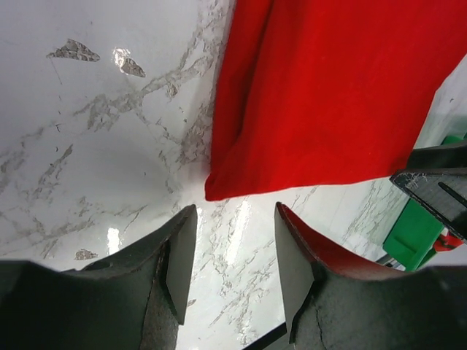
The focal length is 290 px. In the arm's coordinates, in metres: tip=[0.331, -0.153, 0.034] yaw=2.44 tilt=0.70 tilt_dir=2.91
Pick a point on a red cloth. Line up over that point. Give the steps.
Red cloth: pixel (328, 83)
Where the gripper would land: (223, 202)
Offset right in the image ~ 0.065 m
Offset up in the image ~ 0.055 m
Image right, in the arm's axes = (cos(yaw), sin(yaw)) = (cos(2.44), sin(2.44)) = (-0.764, 0.645)
Image up, in the arm's axes = (-sin(yaw), cos(yaw)) = (-0.645, -0.764)
Move = offset right * image right + offset up * image up = 0.065 * (-0.764, 0.645) + 0.055 * (-0.645, -0.764) = (-0.085, 0.000) m
Target = tip + move = (0.331, -0.153) + (-0.085, 0.000) = (0.246, -0.153) m
Distance to move = sqrt((-0.085)**2 + 0.000**2) = 0.085 m
Already lined up (within 0.02 m)? 0.085 >= 0.02, so no
